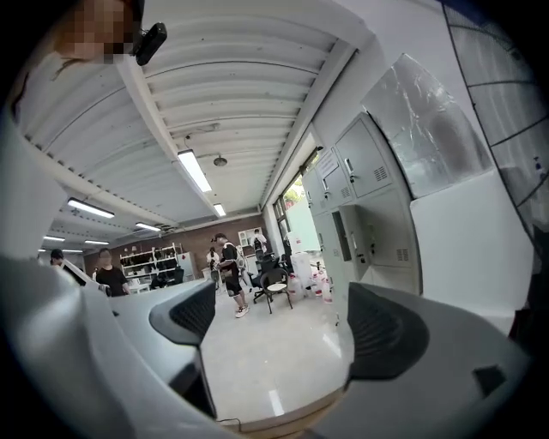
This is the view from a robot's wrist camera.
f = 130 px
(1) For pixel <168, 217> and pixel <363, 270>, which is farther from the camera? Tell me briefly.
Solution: Pixel <168, 217>, I'd say.
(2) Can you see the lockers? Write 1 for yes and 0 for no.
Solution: 1
